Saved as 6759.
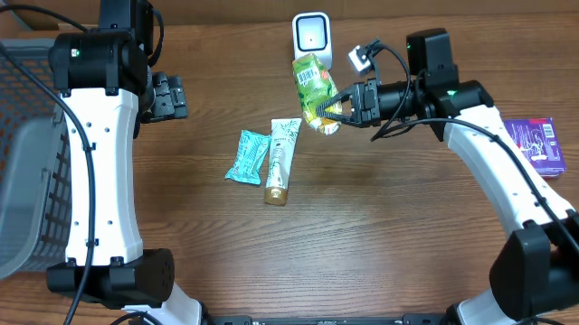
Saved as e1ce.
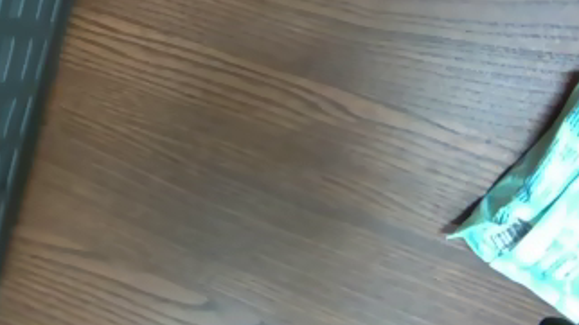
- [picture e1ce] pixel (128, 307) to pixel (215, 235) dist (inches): 3.4
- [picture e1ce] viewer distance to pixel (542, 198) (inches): 13.7
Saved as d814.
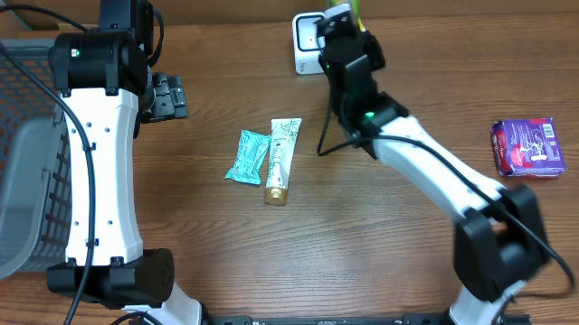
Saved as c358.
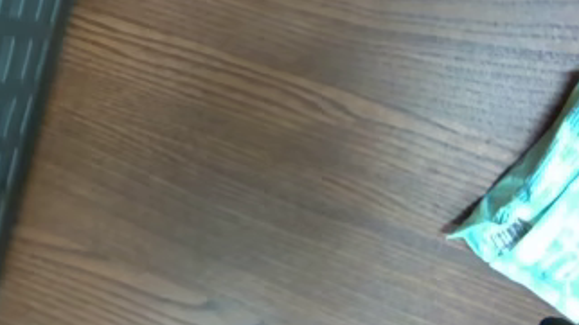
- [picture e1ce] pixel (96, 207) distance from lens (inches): 15.9
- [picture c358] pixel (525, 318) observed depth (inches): 15.0
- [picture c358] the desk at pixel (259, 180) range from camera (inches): 15.2
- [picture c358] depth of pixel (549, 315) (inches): 14.9
